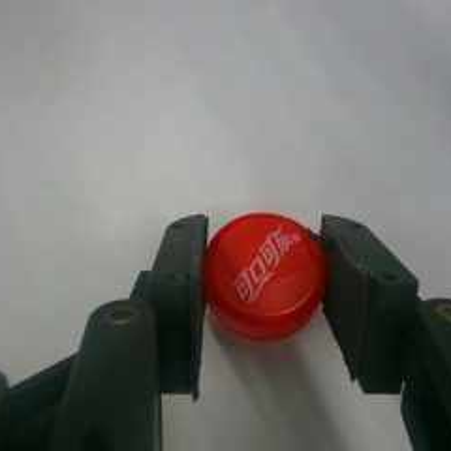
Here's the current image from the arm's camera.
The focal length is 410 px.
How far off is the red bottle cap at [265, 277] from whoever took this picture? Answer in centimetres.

8.2 cm

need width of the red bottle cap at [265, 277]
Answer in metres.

0.025 m

